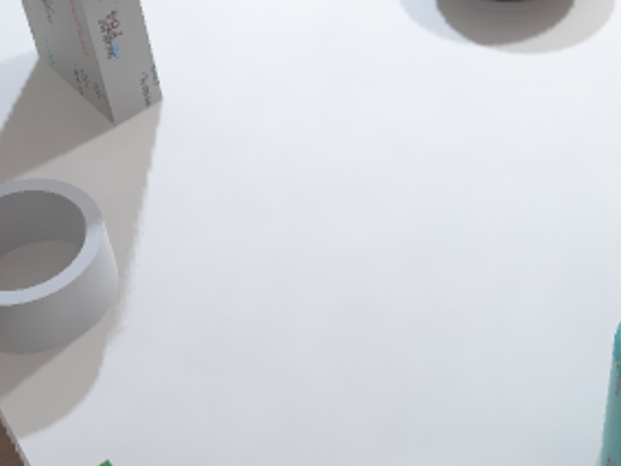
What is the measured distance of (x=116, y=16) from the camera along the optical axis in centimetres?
91.0

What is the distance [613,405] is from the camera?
2.312 feet

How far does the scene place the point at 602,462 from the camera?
2.489ft

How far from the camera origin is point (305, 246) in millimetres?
889
